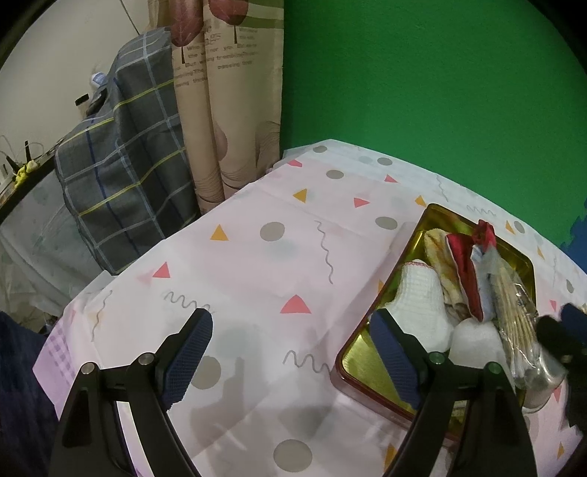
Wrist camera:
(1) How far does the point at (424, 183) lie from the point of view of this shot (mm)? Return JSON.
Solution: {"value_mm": 369}
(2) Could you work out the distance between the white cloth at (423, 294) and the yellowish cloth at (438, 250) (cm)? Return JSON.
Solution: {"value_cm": 7.4}
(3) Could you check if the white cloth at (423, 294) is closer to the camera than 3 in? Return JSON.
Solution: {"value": false}
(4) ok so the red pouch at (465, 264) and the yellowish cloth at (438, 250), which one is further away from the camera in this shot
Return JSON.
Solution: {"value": "yellowish cloth"}
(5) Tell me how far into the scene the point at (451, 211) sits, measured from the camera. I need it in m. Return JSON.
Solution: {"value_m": 0.241}
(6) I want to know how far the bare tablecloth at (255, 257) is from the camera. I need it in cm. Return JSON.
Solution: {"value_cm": 26.4}
